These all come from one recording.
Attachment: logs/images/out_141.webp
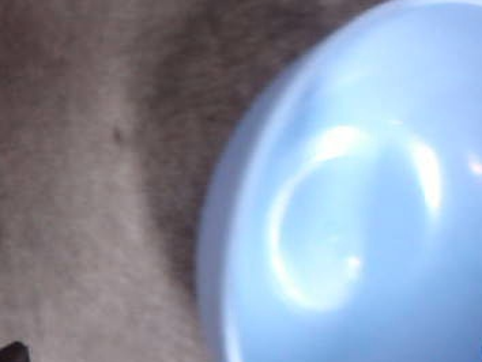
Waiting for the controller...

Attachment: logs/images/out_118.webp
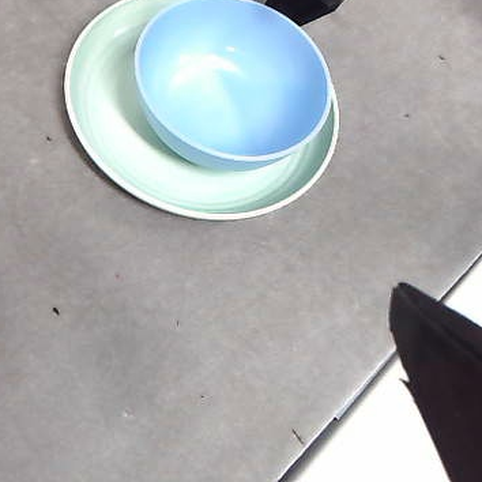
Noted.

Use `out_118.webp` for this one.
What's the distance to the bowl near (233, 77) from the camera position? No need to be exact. 475 mm
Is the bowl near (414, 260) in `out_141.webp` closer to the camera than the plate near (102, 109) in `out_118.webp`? Yes
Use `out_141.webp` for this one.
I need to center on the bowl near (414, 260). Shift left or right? Right
